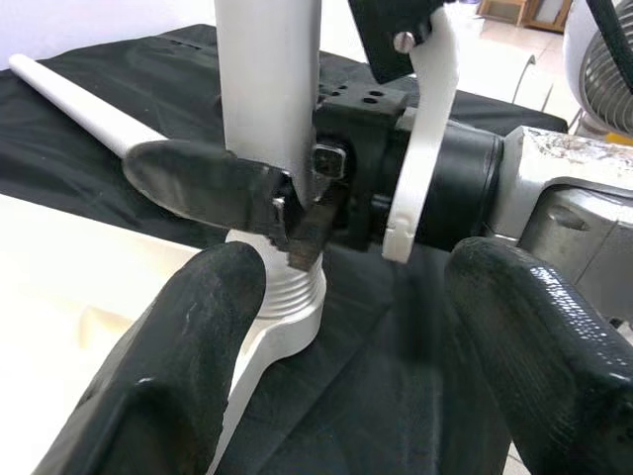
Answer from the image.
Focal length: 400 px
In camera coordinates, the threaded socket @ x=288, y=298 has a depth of 0.199 metres.
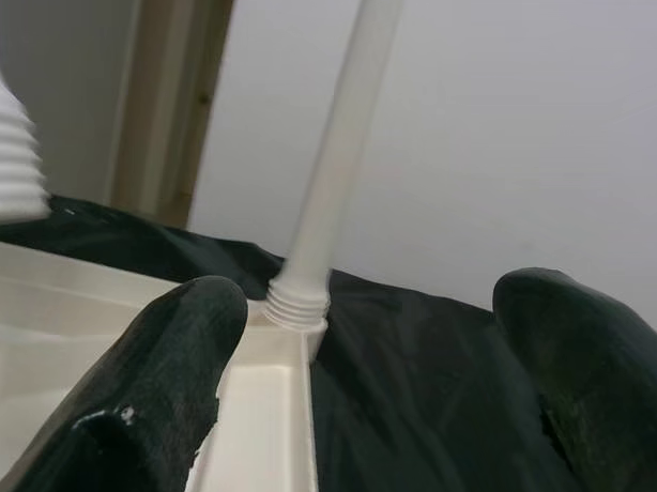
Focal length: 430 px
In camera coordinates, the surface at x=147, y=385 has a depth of 0.063 metres.
